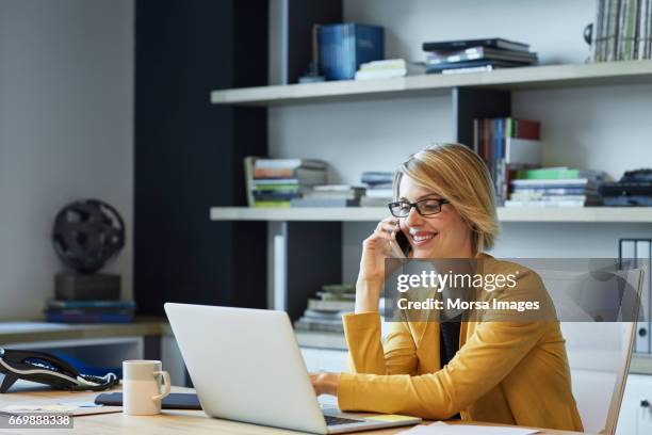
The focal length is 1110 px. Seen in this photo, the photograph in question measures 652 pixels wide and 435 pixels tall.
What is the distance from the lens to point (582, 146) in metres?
3.88

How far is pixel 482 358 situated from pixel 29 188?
111 inches

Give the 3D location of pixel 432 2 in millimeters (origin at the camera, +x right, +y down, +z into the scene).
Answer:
(410, -831, 4305)

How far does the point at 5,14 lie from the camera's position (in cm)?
447

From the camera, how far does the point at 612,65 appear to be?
11.5 feet

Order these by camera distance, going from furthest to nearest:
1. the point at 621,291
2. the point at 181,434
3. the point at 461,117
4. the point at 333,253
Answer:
1. the point at 333,253
2. the point at 461,117
3. the point at 621,291
4. the point at 181,434

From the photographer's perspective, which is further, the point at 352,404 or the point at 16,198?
the point at 16,198

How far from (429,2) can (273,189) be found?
3.12 feet

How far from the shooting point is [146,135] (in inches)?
191

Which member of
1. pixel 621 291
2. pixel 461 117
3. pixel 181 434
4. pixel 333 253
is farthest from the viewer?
pixel 333 253

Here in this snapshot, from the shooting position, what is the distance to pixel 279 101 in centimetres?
448

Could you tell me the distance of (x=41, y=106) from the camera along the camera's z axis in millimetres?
4590

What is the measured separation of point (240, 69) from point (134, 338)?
3.82 feet

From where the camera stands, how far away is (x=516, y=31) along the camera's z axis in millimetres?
4066

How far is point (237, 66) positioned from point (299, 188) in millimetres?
589

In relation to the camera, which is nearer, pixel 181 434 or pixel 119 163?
pixel 181 434

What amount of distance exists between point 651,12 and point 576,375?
5.03ft

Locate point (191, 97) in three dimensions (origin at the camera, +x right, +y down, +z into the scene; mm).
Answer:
(-564, -501, 4652)

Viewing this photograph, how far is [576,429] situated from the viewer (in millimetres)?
2299

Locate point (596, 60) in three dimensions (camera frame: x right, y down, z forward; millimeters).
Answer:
(870, -506, 3582)

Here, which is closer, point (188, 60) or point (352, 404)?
point (352, 404)

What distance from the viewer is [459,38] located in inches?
166

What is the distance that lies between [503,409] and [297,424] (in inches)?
20.5
